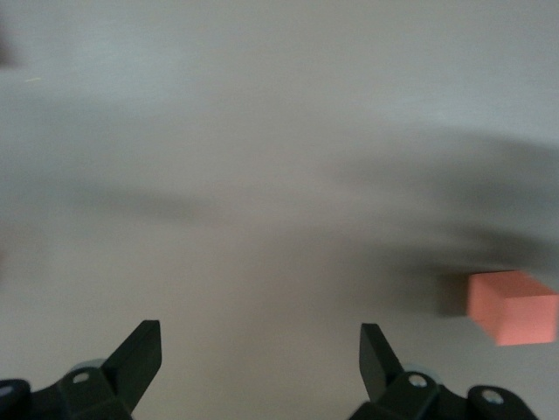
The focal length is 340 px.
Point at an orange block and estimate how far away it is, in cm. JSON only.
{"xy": [512, 306], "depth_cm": 35.1}
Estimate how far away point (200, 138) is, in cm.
37.2
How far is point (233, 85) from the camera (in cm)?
35.7
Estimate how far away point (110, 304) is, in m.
0.426
